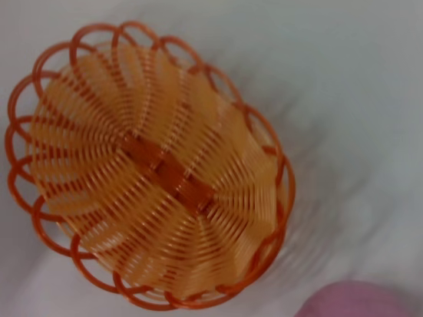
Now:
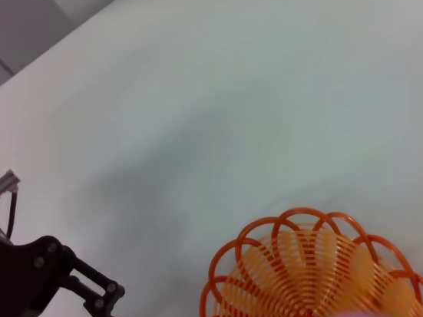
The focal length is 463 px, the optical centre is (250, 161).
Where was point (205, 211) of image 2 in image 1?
[6, 61]
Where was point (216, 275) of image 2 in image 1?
[28, 121]
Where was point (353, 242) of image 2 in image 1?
[150, 49]
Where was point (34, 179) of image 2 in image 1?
out of view
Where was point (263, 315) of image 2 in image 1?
[83, 146]
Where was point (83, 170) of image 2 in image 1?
out of view
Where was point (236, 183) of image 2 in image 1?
[34, 23]
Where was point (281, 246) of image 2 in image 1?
[84, 73]
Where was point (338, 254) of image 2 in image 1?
[141, 67]
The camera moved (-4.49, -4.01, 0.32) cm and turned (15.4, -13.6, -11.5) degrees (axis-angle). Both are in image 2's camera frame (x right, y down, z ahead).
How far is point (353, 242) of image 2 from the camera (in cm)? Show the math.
In image 1: (150, 49)
Lens distortion: small
With the camera's turn undone = (150, 49) rotated by (-15.4, 13.6, 11.5) degrees = (273, 170)
Disparity in x = 273 − 353 = -80 px
Pixels from centre = 273 − 250 = 23 px
Depth = (focal length × move right − pixels from centre × move ahead) ÷ disparity = (463 × (-4.49) − 23 × 0.32) ÷ (-80) = (-2078.87 − 7.36) ÷ (-80) = -2086.23 ÷ (-80) = 26.1 cm
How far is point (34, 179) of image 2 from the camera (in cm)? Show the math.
In image 1: out of view, so can't triangulate
Estimated depth ≈ 48.7 cm
